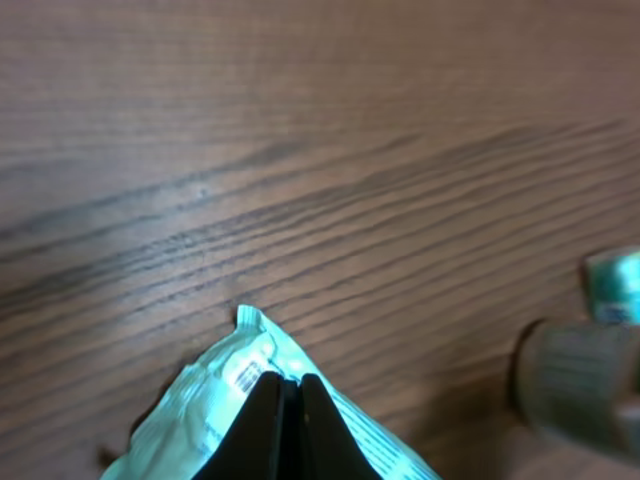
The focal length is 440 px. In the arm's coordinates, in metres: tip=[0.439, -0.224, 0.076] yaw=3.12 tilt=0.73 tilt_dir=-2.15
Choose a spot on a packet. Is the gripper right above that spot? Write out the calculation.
Packet: pixel (176, 439)
Going straight down, the gripper lands at: (203, 357)
Gap right in the image ≈ -0.010 m
Gap up in the image ≈ -0.025 m
Image right, in the arm's axes = (cos(yaw), sin(yaw)) = (cos(3.12), sin(3.12)) = (-1.000, 0.022)
Image up, in the arm's axes = (-sin(yaw), cos(yaw)) = (-0.022, -1.000)
Move = gap right · image right + gap up · image up = -0.010 · (-1.000, 0.022) + (-0.025) · (-0.022, -1.000) = (0.011, 0.025) m
Goal = tip + move = (0.439, -0.224) + (0.011, 0.025) = (0.450, -0.199) m
Length of the move = √(0.011² + 0.025²) = 0.027 m
Lined up (within 0.02 m)? 0.027 ≥ 0.02, so no
